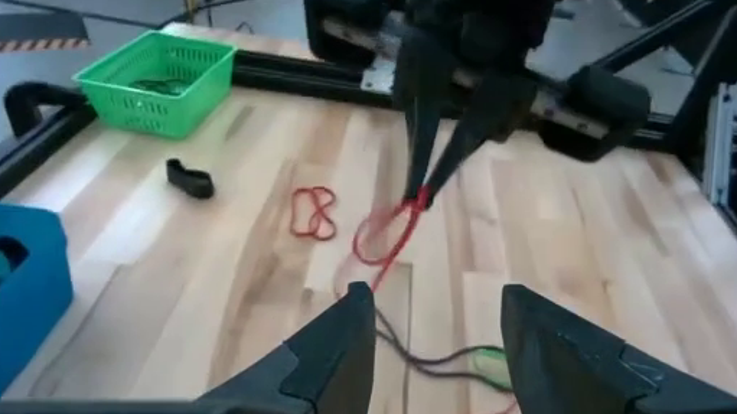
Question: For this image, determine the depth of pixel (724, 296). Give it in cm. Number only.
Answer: 41.3

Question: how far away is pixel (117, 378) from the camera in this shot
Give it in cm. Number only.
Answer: 30.2

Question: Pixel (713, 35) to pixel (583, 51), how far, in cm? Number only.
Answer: 303.8

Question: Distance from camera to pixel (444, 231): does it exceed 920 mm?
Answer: No.

